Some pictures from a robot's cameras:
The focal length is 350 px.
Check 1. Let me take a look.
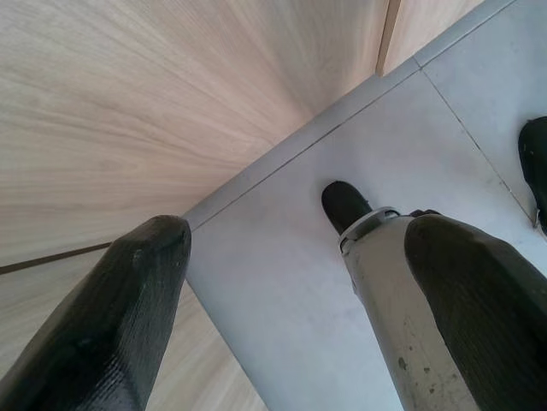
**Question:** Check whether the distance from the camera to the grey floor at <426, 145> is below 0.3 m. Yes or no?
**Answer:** No.

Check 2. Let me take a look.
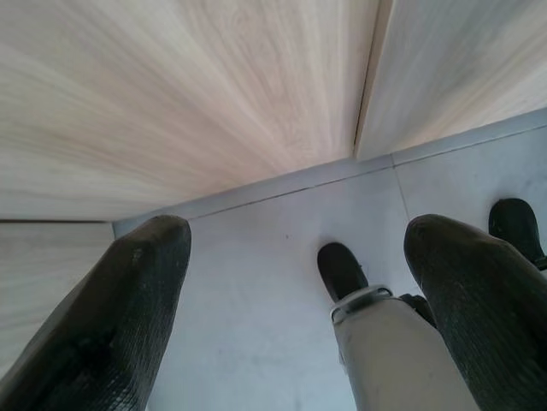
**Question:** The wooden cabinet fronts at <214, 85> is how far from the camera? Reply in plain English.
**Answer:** It's roughly 0.238 m from the lens.

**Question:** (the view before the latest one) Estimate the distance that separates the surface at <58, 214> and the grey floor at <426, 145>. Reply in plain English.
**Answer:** That's roughly 0.548 m.

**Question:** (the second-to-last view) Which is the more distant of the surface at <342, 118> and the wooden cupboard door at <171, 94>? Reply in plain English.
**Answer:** The surface at <342, 118> is farther.

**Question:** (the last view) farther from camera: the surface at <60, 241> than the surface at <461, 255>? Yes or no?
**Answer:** Yes.

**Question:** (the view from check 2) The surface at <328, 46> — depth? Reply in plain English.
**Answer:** Somewhere near 0.225 m.

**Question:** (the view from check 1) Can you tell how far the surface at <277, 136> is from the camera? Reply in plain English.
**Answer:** The depth is 0.565 m.

